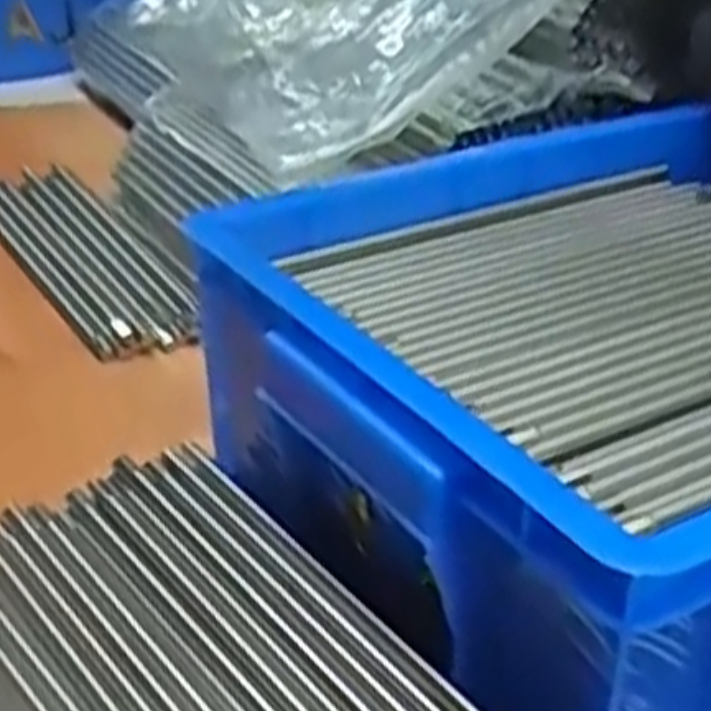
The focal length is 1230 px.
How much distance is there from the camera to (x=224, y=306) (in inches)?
19.49

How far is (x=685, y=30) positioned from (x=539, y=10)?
0.263 feet

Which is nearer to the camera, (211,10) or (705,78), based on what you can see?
(705,78)

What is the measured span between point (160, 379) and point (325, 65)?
0.600 ft

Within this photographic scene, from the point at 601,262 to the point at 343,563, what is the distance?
0.170 meters

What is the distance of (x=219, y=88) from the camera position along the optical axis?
66.5cm

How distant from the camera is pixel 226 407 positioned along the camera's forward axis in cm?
53.9

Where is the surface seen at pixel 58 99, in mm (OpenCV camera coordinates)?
(-232, -199, 996)

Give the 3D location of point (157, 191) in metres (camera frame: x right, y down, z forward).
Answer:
(-0.125, -0.102, 0.795)

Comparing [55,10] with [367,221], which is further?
[55,10]

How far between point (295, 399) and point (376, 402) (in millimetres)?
52

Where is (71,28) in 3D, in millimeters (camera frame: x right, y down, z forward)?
(-235, -269, 1059)

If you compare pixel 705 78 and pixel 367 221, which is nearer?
pixel 367 221

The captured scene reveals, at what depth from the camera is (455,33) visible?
59.8 cm

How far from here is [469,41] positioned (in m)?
0.597

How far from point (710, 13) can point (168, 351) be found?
322mm

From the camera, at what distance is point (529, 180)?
1.851ft

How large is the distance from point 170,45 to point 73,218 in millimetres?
169

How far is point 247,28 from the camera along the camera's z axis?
70.5cm

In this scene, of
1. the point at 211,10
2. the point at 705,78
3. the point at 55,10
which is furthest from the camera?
the point at 55,10

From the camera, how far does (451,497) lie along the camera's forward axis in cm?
36.6

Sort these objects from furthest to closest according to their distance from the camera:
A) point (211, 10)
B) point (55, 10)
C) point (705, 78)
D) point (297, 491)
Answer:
point (55, 10)
point (211, 10)
point (705, 78)
point (297, 491)

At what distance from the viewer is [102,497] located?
1.592ft
